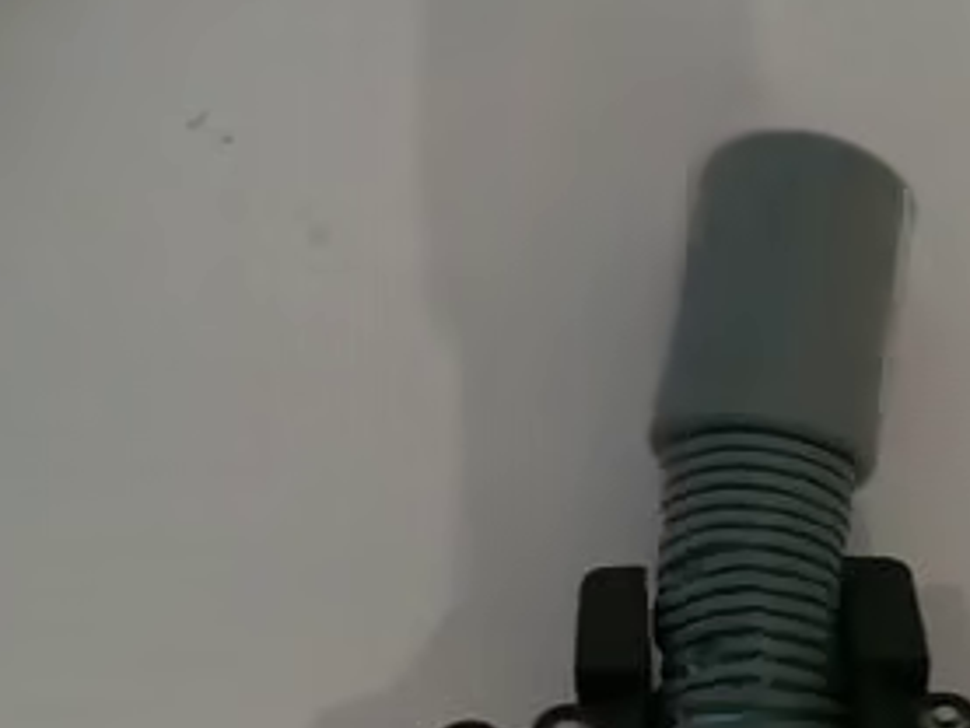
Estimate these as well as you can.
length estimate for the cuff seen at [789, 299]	3.7cm
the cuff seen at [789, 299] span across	2.6cm
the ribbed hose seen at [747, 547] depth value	15.8cm
